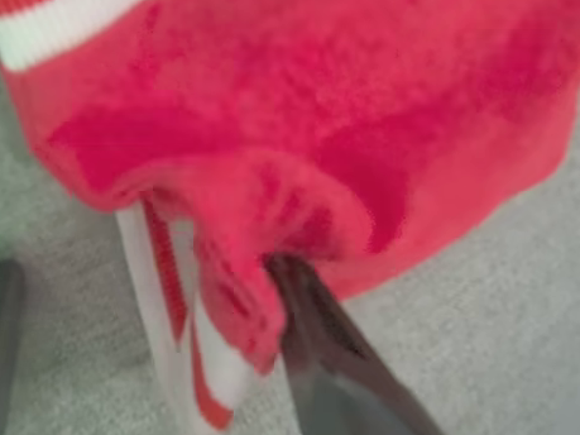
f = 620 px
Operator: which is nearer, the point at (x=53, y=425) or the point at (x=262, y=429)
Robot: The point at (x=53, y=425)
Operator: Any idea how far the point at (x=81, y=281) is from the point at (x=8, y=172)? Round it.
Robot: 0.02 metres
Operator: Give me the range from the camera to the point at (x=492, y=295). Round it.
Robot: 0.17 metres
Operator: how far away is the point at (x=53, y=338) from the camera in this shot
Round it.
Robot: 0.10 metres
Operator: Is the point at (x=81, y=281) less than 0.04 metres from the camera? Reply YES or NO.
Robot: NO
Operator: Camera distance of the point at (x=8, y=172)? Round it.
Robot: 0.10 metres
